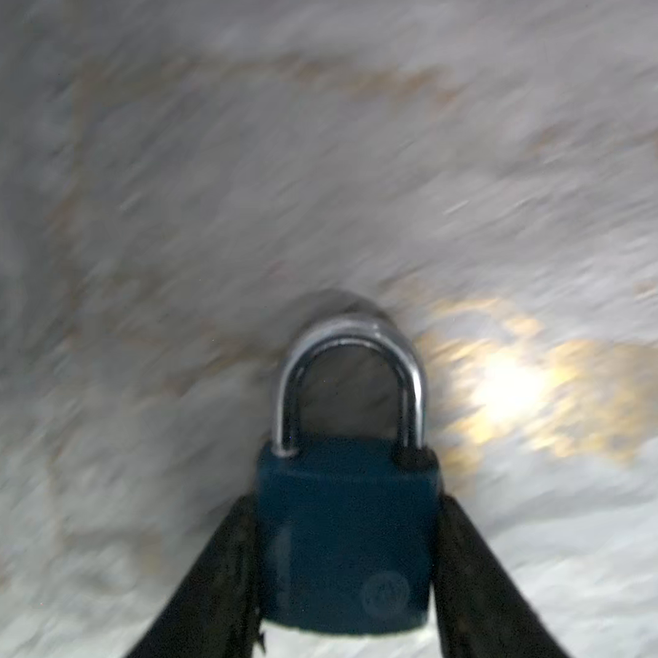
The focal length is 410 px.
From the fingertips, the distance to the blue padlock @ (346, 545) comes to 1.1 centimeters.
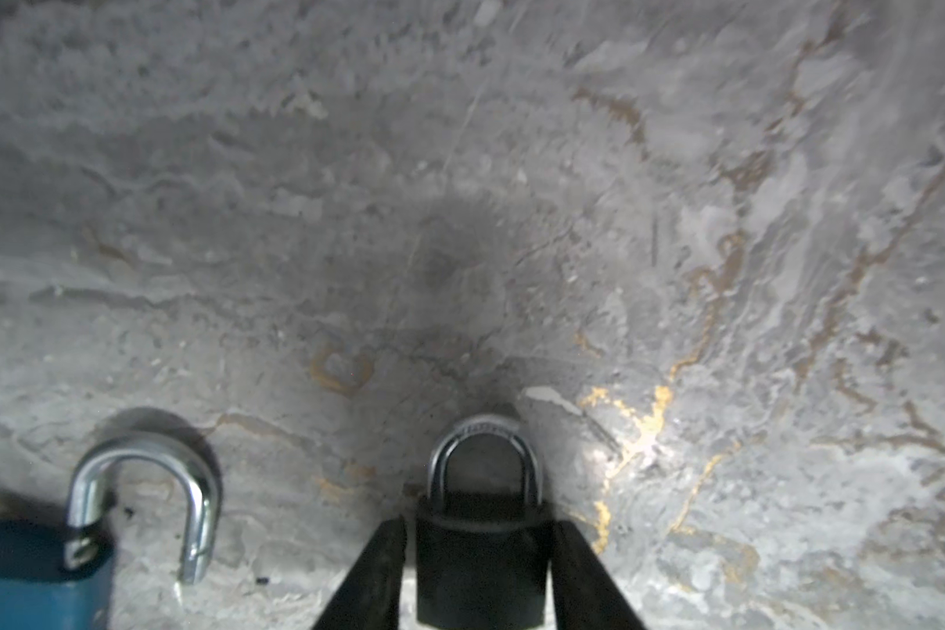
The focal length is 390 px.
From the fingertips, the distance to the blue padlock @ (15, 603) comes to 10.8 centimeters.
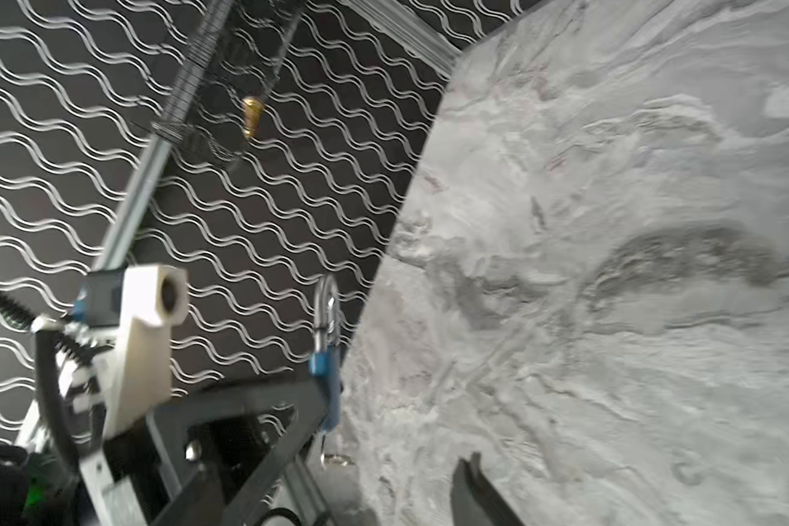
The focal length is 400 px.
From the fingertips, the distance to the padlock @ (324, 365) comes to 9.9 centimeters.
